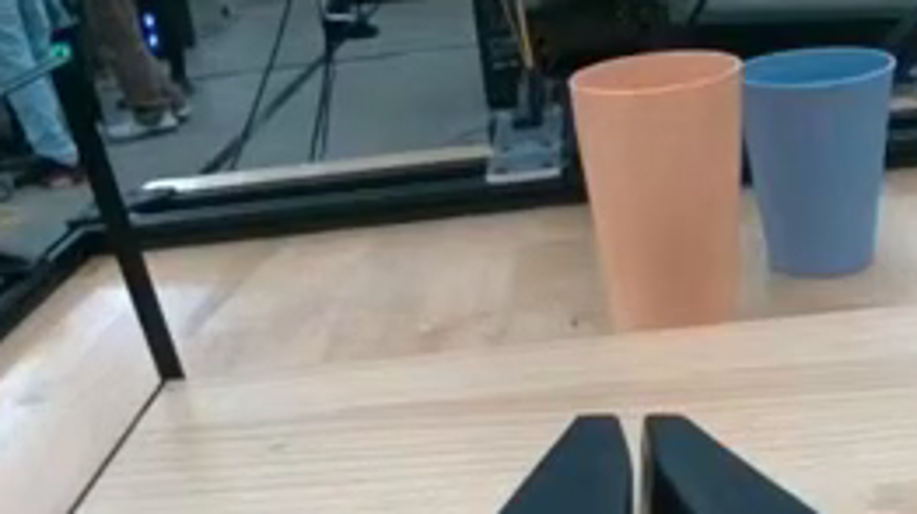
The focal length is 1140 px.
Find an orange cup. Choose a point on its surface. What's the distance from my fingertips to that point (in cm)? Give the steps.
Where the fingertips would meet: at (635, 476), depth ≈ 11.0 cm
Orange cup: at (656, 103), depth ≈ 48.5 cm
Forward = object depth - fingertip depth = 48.5 - 11.0 = 37.5 cm
Right of the fingertips ≈ 4.4 cm
Down from the fingertips ≈ -9.4 cm
Distance = √(forward² + right² + down²) = √(37.5² + 4.4² + (-9.4)²) = 38.9 cm
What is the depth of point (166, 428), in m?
0.425
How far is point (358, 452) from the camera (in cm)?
38.9
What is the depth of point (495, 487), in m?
0.355
